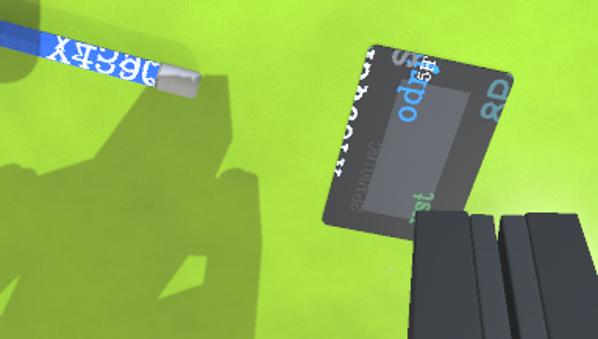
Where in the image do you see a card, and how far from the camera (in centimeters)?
[412, 139], 36.0 centimeters

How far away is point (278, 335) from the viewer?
1.417ft

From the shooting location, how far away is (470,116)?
13.82 inches

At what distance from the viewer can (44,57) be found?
0.339 meters

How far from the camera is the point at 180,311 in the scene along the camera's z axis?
427 mm

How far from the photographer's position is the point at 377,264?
1.317ft

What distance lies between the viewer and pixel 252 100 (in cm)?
35.5

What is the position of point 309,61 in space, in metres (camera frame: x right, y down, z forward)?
(0.004, -0.038, 0.343)

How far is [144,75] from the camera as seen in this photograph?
0.341 metres

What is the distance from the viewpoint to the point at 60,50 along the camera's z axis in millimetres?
337

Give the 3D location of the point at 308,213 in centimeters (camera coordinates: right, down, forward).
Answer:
(0.4, 1.8, 38.7)
